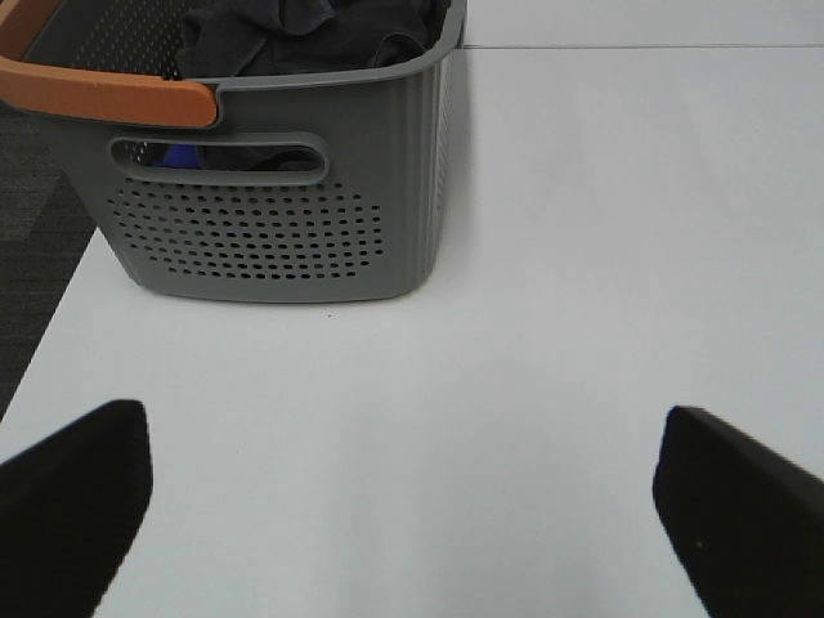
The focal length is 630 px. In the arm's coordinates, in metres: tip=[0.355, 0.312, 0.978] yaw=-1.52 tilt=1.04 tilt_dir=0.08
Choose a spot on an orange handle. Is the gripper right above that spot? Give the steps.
Orange handle: pixel (111, 92)
Where the gripper would land: below the image
Offset right in the image ≈ -0.139 m
Offset up in the image ≈ 0.201 m
Image right, in the arm's axes = (cos(yaw), sin(yaw)) = (cos(-1.52), sin(-1.52)) = (0.051, -0.999)
Image up, in the arm's axes = (-sin(yaw), cos(yaw)) = (0.999, 0.051)
Move = offset right · image right + offset up · image up = -0.139 · (0.051, -0.999) + 0.201 · (0.999, 0.051) = (0.194, 0.149) m
New position = tip + move = (0.355, 0.312) + (0.194, 0.149) = (0.549, 0.461) m
Length of the move = √(0.194² + 0.149²) = 0.245 m
Lined up (within 0.02 m)? 0.245 ≥ 0.02, so no
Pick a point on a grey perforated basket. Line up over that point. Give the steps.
Grey perforated basket: pixel (277, 220)
Where the gripper would land: below the image
Offset right in the image ≈ -0.081 m
Offset up in the image ≈ 0.205 m
Image right, in the arm's axes = (cos(yaw), sin(yaw)) = (cos(-1.52), sin(-1.52)) = (0.051, -0.999)
Image up, in the arm's axes = (-sin(yaw), cos(yaw)) = (0.999, 0.051)
Move = offset right · image right + offset up · image up = -0.081 · (0.051, -0.999) + 0.205 · (0.999, 0.051) = (0.201, 0.091) m
New position = tip + move = (0.355, 0.312) + (0.201, 0.091) = (0.556, 0.403) m
Length of the move = √(0.201² + 0.091²) = 0.221 m
Lined up already (within 0.02 m)? 0.221 ≥ 0.02, so no
